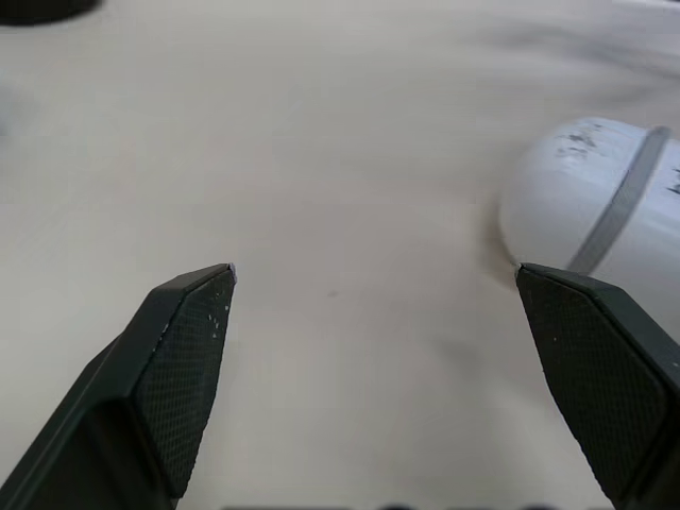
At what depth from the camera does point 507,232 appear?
150 millimetres

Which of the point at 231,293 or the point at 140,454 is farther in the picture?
the point at 231,293

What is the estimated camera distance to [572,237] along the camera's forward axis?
13.8 centimetres

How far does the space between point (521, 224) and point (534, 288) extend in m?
0.059

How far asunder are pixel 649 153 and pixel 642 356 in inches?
4.50

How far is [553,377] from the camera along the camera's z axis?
0.085 metres

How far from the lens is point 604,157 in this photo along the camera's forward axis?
144mm

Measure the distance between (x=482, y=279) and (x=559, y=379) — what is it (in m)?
0.056

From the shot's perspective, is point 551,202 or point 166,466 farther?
point 551,202

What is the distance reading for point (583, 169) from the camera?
14.2 cm

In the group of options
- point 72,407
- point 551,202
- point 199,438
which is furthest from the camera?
point 551,202

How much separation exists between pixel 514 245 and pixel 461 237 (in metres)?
0.019

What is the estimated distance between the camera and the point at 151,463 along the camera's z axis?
6.2 cm

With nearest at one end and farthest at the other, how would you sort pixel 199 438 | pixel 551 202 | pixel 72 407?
pixel 72 407 → pixel 199 438 → pixel 551 202

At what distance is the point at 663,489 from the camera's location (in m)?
0.060

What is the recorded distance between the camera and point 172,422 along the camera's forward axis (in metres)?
0.066

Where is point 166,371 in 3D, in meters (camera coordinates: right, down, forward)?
(-0.027, 0.018, 0.064)

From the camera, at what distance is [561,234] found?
0.139m

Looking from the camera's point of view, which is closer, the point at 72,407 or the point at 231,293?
the point at 72,407

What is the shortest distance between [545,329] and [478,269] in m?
0.052

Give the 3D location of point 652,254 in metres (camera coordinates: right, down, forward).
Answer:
(0.096, 0.000, 0.128)

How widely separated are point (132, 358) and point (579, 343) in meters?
0.076

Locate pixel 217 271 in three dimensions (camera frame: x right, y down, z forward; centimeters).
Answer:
(-2.7, 0.4, 9.2)
